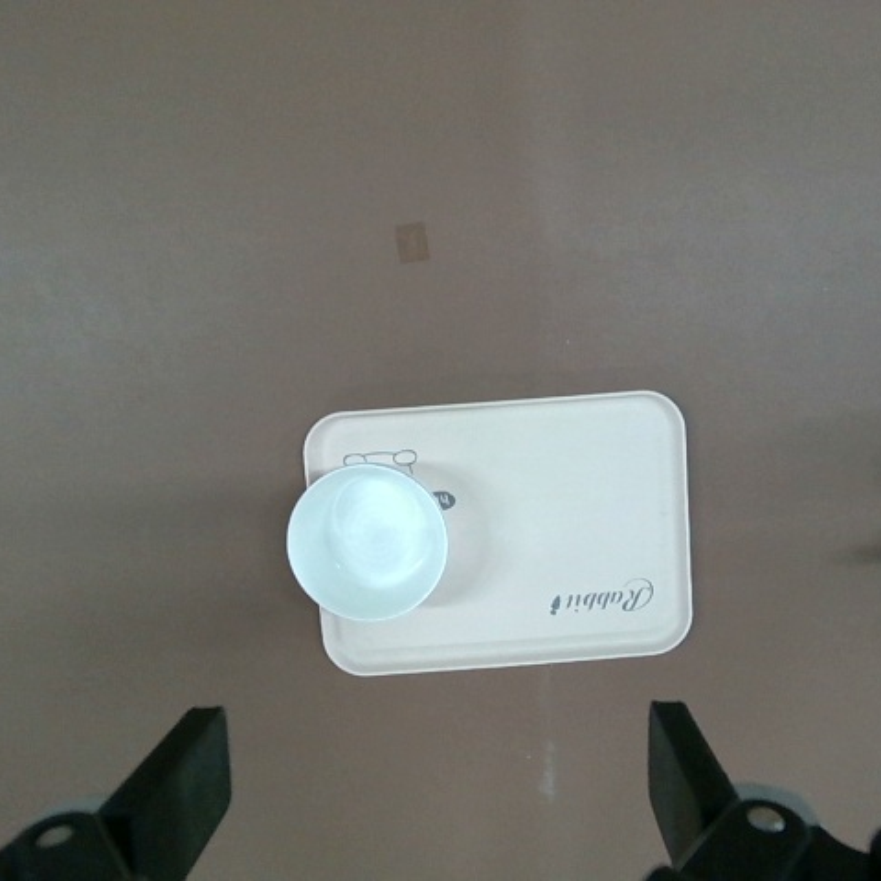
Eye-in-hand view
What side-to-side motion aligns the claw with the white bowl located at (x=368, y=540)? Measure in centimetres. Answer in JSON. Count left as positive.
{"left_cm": 8.5}
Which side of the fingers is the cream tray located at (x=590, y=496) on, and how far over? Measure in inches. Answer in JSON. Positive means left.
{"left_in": -3.7}
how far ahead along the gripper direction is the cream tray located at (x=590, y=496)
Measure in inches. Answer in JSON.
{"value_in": 16.4}
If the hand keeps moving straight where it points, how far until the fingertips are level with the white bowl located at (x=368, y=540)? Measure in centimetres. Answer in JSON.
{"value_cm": 40.2}
